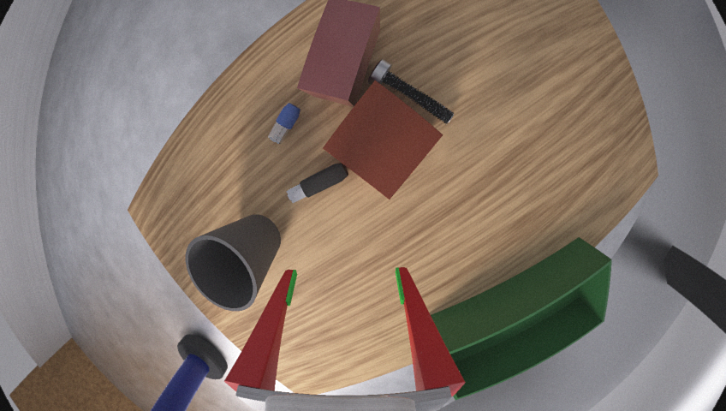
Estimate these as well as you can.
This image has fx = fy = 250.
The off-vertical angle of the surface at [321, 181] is 89°.
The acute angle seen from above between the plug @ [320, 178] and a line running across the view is 26°.
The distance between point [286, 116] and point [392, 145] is 0.09 m.
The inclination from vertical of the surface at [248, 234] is 7°.
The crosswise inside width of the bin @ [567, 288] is 0.09 m.
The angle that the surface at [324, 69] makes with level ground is 0°.
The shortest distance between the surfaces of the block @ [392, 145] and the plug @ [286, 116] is 0.04 m.
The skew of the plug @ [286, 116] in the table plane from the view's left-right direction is 56°.
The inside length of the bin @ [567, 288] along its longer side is 0.19 m.
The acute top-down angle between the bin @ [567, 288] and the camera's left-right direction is 27°.
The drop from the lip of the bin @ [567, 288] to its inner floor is 0.05 m.
